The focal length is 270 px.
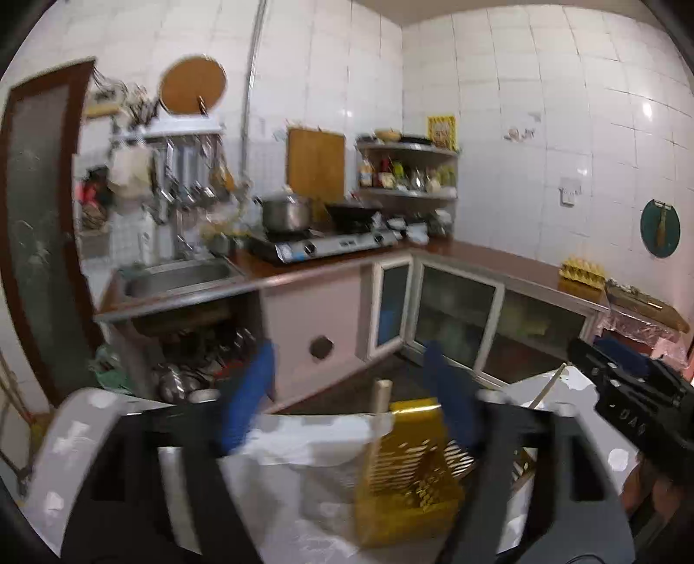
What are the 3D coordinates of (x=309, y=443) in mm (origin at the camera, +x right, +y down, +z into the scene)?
(-51, 223, 309)

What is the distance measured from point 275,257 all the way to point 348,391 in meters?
0.828

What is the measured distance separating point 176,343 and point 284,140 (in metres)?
1.281

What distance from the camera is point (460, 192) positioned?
176.4 cm

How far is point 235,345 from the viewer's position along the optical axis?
1.250 metres

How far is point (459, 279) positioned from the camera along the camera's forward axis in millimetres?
1326

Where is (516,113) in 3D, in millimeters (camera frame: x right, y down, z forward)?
(1128, -1082, 1268)

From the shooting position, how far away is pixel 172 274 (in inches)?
37.20

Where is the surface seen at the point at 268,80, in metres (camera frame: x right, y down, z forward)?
(-0.451, -1.126, 1.191)

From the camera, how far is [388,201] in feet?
6.512

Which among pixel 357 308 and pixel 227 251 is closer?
pixel 227 251

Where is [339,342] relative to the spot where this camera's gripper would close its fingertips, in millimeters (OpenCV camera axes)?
(-39, 311, 1251)

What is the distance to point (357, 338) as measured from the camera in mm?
1474

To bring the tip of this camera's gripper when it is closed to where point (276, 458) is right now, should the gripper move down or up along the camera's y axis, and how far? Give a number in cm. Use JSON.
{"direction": "down", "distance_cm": 20.0}

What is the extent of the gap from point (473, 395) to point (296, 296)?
1048mm

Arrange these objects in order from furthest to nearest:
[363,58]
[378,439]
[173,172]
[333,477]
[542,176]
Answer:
[363,58]
[542,176]
[173,172]
[333,477]
[378,439]

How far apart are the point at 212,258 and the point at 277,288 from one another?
409 millimetres

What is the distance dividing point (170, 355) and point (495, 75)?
106.31 inches

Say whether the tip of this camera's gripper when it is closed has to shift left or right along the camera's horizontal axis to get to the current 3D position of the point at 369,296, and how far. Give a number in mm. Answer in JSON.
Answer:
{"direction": "right", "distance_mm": 115}

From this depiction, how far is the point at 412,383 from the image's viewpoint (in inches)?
56.89

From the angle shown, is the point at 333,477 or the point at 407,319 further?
the point at 407,319

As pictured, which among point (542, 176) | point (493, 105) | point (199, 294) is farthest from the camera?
point (493, 105)

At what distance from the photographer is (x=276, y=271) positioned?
1.016 meters

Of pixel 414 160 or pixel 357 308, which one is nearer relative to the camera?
pixel 357 308

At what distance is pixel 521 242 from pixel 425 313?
81.4 cm

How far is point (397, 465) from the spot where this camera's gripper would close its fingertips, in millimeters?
180

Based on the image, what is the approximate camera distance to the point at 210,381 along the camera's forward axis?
3.423ft
